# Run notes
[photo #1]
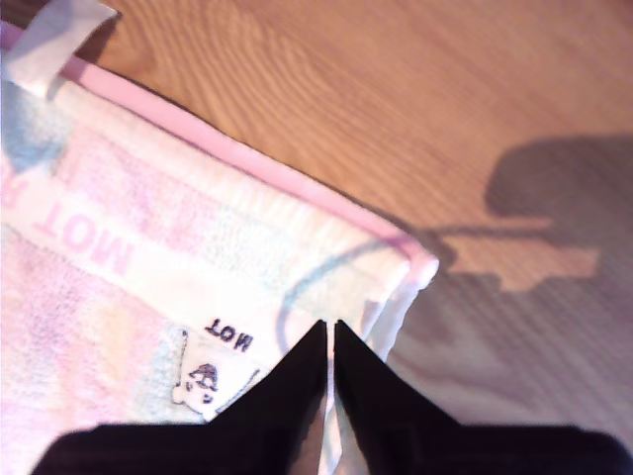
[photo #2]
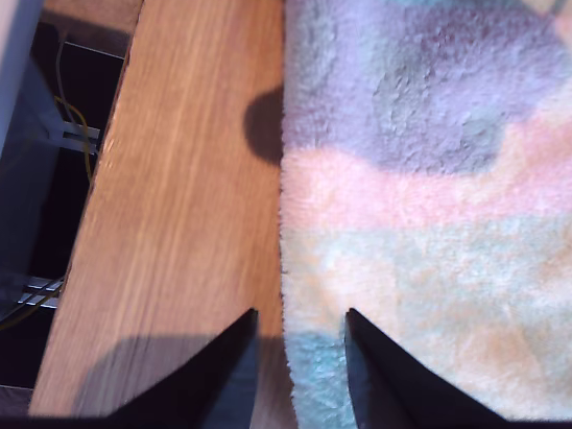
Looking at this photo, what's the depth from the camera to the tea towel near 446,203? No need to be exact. 0.16m
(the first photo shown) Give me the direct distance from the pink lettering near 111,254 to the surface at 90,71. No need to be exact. 0.08m
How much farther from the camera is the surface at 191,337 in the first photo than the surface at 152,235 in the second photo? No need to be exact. 0.03m
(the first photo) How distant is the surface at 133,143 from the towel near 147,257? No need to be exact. 0.05m
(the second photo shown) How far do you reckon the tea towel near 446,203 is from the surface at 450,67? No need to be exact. 0.05m
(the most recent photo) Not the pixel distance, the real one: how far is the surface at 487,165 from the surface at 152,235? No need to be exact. 0.12m
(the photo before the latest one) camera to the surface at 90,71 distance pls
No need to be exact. 0.19m
